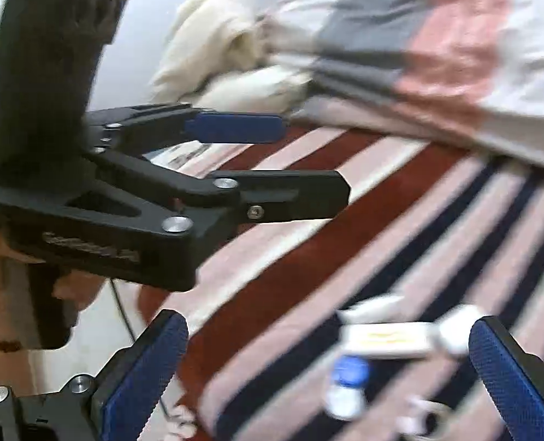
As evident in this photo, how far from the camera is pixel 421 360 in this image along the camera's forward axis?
0.28 metres

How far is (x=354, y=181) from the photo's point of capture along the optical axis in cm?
49.2

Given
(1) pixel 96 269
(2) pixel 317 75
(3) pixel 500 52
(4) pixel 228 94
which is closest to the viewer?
(1) pixel 96 269

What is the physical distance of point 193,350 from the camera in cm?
36.5

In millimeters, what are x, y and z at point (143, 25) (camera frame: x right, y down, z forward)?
(-868, -1220, 1780)

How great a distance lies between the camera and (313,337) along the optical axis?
0.33 metres

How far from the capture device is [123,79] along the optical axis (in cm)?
188.1

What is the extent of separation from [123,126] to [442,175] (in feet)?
1.43

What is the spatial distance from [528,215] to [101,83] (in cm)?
223.1

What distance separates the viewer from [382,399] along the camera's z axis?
0.855 feet

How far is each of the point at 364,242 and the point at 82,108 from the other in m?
0.34

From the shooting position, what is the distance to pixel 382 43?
520mm

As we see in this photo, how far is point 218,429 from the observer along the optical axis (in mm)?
289

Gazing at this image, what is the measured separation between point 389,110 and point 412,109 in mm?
44

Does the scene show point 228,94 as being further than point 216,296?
Yes

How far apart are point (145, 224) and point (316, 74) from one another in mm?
616

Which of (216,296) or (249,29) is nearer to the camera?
(216,296)

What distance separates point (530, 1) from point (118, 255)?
69.1cm

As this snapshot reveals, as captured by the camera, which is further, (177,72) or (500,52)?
(177,72)

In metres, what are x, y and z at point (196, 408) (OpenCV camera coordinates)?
(-0.089, 0.202, 0.320)

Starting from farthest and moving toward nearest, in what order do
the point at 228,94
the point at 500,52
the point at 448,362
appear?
the point at 228,94, the point at 500,52, the point at 448,362

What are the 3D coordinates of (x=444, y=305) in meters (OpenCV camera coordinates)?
(0.174, 0.089, 0.305)

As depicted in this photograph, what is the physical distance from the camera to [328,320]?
0.34 meters
